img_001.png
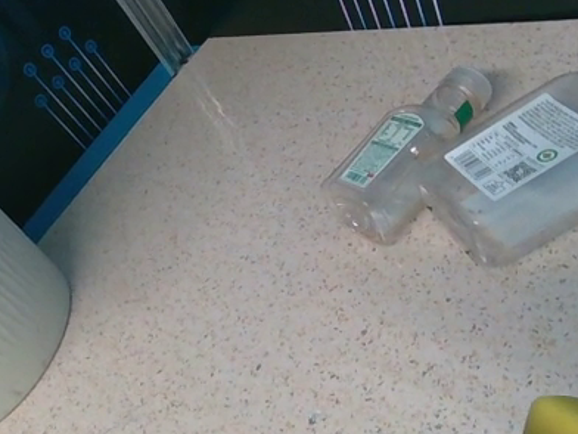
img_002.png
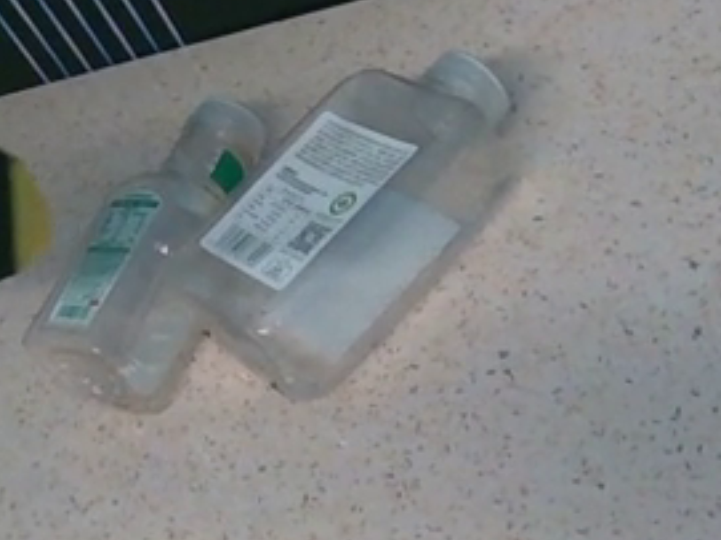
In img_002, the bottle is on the left.
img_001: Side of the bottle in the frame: right.
